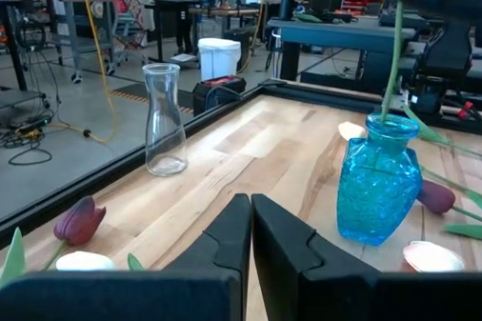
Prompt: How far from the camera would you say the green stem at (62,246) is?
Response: 29.9 centimeters.

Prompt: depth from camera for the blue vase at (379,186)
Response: 28.6 centimeters.

